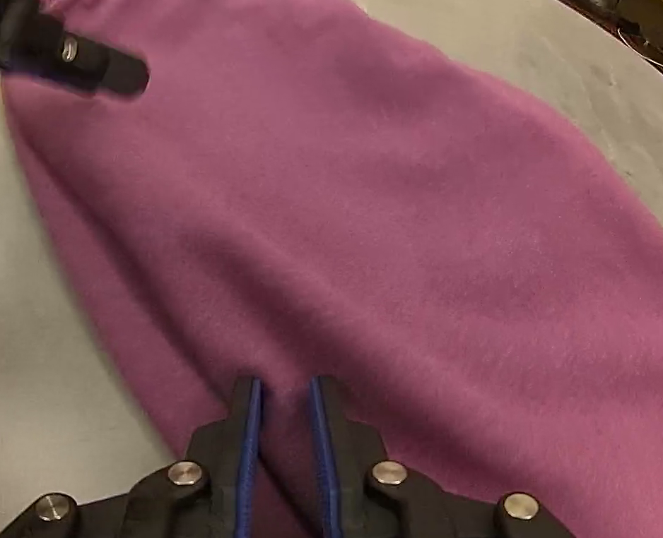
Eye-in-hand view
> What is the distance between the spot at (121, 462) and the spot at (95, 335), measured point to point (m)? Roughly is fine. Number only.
0.05
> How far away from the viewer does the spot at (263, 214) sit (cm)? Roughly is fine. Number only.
15
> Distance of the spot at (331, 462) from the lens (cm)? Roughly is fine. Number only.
8
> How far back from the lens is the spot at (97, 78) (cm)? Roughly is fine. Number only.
14
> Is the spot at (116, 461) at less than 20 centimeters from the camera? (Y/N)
Y
